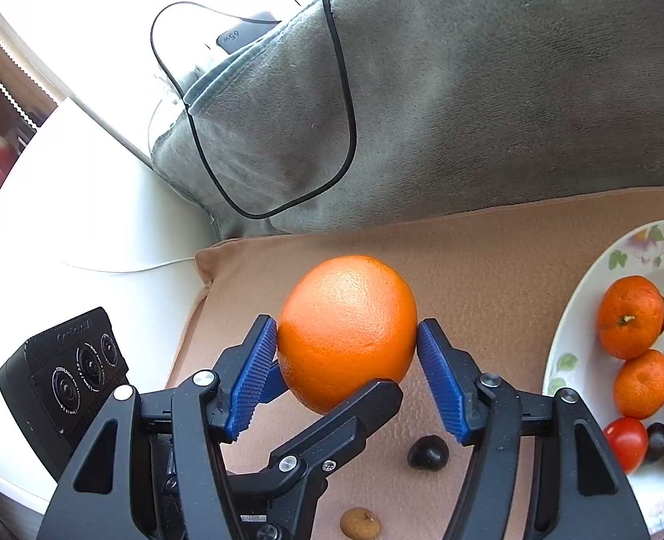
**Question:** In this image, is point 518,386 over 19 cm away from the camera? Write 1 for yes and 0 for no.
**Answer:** 0

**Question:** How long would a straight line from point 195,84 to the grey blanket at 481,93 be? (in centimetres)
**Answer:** 19.2

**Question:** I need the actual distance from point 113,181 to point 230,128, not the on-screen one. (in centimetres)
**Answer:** 26.4

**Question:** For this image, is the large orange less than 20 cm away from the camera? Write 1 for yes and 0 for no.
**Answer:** 1

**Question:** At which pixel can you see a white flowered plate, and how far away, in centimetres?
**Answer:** 575,327, 10.7 cm

